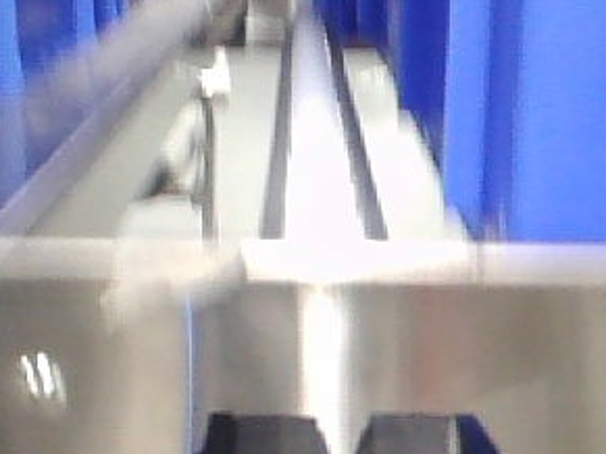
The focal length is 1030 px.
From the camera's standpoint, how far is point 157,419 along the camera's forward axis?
21.3cm

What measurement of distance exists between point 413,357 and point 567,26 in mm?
77

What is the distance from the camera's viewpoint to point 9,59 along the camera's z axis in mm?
382

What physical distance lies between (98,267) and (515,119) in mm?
92

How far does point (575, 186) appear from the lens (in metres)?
0.218

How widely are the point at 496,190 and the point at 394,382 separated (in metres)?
0.049

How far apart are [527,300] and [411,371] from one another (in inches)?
1.17

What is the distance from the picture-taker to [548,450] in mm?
219

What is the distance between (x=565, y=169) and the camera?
21.7 cm

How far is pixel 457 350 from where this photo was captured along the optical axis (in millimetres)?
224

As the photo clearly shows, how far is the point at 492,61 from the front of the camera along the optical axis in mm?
236

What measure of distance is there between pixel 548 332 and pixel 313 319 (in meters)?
0.052

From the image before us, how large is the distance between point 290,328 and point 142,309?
31 millimetres

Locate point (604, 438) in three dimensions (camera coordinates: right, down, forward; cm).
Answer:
(6.4, 4.5, 21.9)

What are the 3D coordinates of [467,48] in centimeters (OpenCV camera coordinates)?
(3.8, -4.2, 24.0)

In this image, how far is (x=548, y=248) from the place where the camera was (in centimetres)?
22.4

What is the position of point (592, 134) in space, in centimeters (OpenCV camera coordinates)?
(6.1, -2.0, 21.6)

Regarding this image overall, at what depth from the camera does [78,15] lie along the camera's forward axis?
531 millimetres
